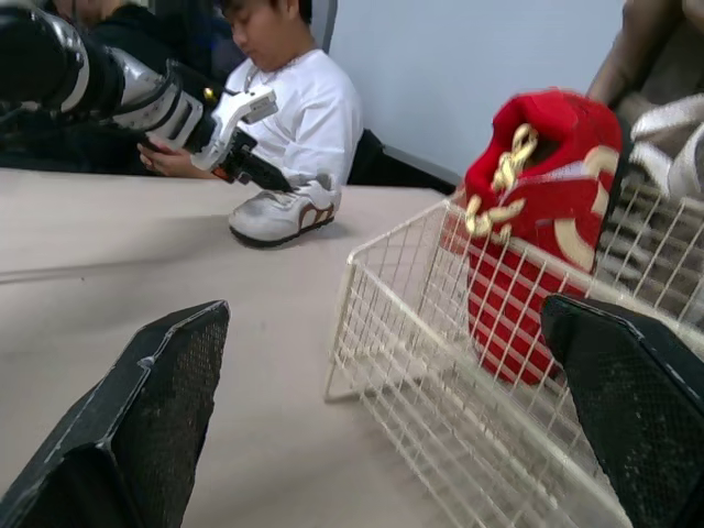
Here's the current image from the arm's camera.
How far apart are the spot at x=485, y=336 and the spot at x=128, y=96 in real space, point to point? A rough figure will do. 34 centimetres
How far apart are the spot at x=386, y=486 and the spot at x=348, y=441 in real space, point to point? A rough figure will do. 4 centimetres
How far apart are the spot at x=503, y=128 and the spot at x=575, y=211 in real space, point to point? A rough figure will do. 6 centimetres
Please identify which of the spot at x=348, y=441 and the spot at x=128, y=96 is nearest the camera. The spot at x=348, y=441
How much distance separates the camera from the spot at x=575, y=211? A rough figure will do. 21 centimetres
